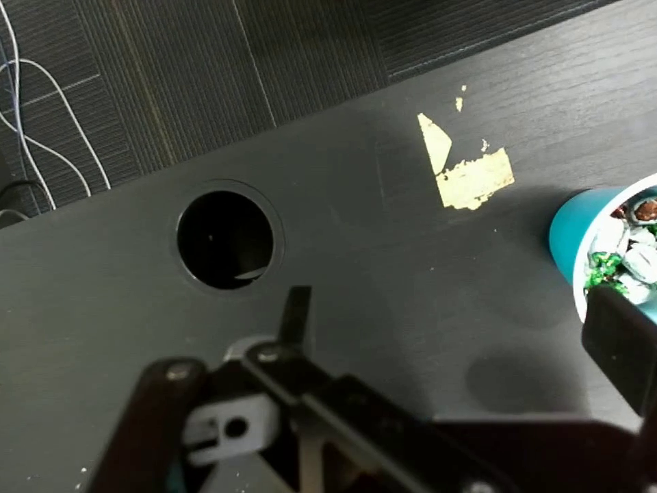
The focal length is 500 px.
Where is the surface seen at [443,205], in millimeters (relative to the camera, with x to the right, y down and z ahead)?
(80, -28, 346)

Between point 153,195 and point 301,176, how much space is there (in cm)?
11.2

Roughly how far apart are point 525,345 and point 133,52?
103.3cm

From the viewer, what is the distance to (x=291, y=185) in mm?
361

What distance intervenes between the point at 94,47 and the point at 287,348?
3.864ft

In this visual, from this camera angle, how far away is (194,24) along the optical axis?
105.3cm

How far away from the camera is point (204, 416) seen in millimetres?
106

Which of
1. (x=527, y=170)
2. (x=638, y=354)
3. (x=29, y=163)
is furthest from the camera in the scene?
(x=29, y=163)

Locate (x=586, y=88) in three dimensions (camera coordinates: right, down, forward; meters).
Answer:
(0.167, -0.102, 0.317)

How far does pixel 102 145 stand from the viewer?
113.0 cm

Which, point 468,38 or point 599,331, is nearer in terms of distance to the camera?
point 599,331

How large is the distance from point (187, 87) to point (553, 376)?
3.149 ft

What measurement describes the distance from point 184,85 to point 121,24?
18.0 centimetres

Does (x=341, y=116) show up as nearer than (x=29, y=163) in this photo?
Yes

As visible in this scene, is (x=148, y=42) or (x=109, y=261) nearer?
(x=109, y=261)

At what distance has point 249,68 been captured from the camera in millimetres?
1054

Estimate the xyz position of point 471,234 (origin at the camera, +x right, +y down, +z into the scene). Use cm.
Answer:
(10.0, -0.8, 34.6)

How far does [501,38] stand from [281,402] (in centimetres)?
104.4

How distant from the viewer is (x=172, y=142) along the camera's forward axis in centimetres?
110.5

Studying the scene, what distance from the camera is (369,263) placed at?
36.2 cm

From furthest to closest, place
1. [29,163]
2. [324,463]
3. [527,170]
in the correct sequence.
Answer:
[29,163]
[527,170]
[324,463]

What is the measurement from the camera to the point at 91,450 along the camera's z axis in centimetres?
43.2

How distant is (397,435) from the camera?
3.25 inches
